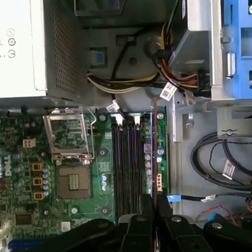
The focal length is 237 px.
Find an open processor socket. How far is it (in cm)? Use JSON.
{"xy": [74, 183], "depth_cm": 29.9}
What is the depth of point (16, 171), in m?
0.290
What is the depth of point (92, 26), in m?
0.295
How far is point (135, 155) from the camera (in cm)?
29.1
